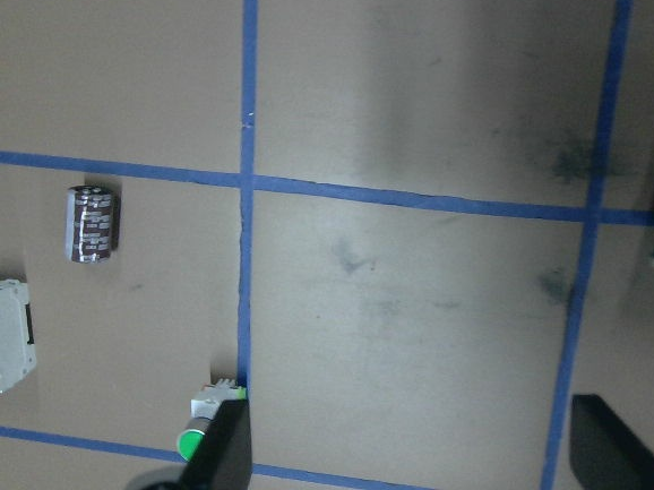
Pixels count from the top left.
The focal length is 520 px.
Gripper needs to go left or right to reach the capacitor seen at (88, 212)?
left
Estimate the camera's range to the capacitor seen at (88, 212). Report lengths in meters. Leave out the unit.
0.367
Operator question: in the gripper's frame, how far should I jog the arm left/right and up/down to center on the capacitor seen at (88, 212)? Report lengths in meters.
left 0.206; up 0.041
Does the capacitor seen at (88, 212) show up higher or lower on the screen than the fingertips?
higher
